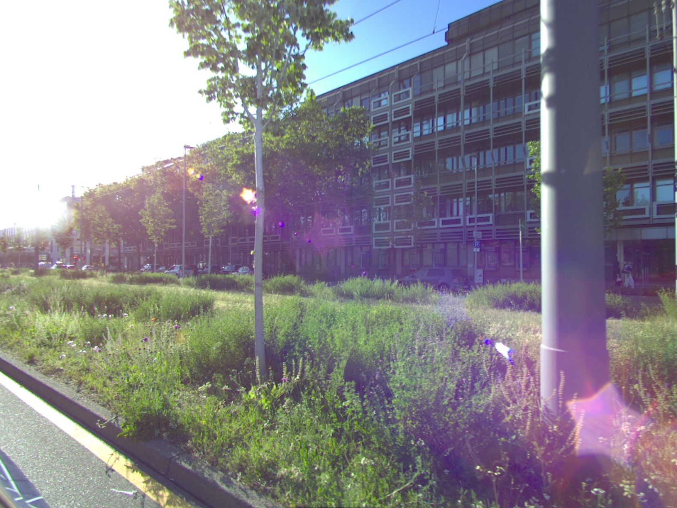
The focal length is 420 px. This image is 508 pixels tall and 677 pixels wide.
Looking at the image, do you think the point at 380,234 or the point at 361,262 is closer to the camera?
the point at 380,234

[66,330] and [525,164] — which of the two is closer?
[66,330]

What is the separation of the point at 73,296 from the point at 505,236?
3044 cm

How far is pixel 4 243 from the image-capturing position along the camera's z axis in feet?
205

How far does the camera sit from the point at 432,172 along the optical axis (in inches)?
1546

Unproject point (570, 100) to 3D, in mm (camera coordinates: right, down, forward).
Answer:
(1383, -887, 2528)

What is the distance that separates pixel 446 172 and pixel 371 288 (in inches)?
1015

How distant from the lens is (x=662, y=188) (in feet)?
98.0

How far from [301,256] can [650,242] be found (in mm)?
34394

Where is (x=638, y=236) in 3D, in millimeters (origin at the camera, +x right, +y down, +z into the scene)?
(18334, -1030, 25920)

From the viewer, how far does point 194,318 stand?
31.0ft

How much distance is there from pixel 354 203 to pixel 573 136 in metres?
39.7

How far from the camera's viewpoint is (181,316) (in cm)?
937

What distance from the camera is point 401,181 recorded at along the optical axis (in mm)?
41851

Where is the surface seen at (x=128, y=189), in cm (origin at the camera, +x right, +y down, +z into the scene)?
(-3230, -966, 6481)

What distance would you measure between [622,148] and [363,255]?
81.5 feet

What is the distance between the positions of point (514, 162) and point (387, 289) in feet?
80.6

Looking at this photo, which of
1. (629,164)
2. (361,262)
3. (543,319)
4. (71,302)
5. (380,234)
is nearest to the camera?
(543,319)

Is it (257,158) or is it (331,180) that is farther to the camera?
(331,180)

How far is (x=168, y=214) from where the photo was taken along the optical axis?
1130 inches

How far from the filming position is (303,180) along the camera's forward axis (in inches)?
1357

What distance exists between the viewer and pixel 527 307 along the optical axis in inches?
457

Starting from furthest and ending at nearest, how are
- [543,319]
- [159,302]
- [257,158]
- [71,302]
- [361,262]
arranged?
[361,262] > [71,302] > [159,302] > [543,319] > [257,158]
